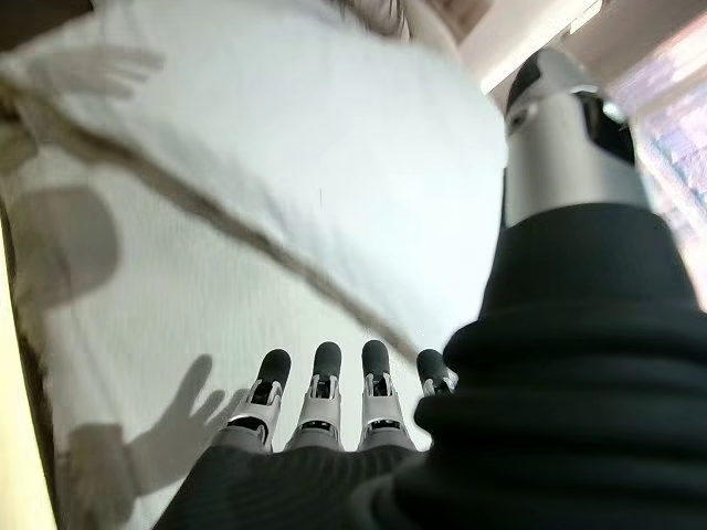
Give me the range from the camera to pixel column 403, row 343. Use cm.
36.1 cm
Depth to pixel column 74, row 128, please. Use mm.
322 mm
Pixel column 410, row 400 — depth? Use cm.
34.9 cm
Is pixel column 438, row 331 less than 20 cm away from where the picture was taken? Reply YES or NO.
NO
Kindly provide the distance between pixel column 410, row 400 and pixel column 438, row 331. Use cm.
8.2 cm
